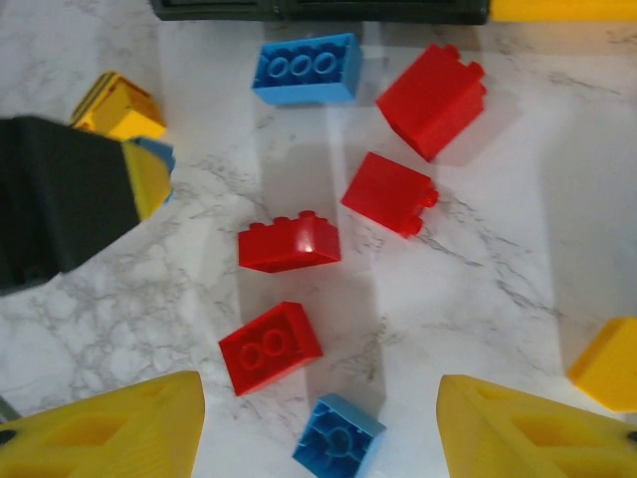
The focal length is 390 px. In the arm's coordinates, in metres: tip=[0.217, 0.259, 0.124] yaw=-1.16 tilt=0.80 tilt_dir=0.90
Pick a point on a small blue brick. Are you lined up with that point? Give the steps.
Small blue brick: at (337, 440)
Going straight down, the gripper lands at: (422, 369)
Error right in the picture ≈ -0.039 m
Error up in the picture ≈ -0.033 m
Picture right, in the arm's axes = (cos(yaw), sin(yaw)) = (cos(-1.16), sin(-1.16)) = (0.399, -0.917)
Picture up, in the arm's axes = (-sin(yaw), cos(yaw)) = (0.917, 0.399)
Move = error right * picture right + error up * picture up = -0.039 * (0.399, -0.917) + (-0.033) * (0.917, 0.399) = (-0.046, 0.023) m
Target = tip + move = (0.217, 0.259) + (-0.046, 0.023) = (0.171, 0.282) m
Distance to move = sqrt((-0.046)^2 + 0.023^2) = 0.051 m
Lined up (within 0.02 m)? 0.051 >= 0.02, so no
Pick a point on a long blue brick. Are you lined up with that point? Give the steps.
Long blue brick: at (305, 68)
Going straight down, the gripper lands at: (422, 369)
Error right in the picture ≈ -0.054 m
Error up in the picture ≈ 0.174 m
Picture right, in the arm's axes = (cos(yaw), sin(yaw)) = (cos(-1.16), sin(-1.16)) = (0.399, -0.917)
Picture up, in the arm's axes = (-sin(yaw), cos(yaw)) = (0.917, 0.399)
Move = error right * picture right + error up * picture up = -0.054 * (0.399, -0.917) + 0.174 * (0.917, 0.399) = (0.138, 0.119) m
Target = tip + move = (0.217, 0.259) + (0.138, 0.119) = (0.355, 0.378) m
Distance to move = sqrt(0.138^2 + 0.119^2) = 0.182 m
Lined up (within 0.02 m)? 0.182 >= 0.02, so no
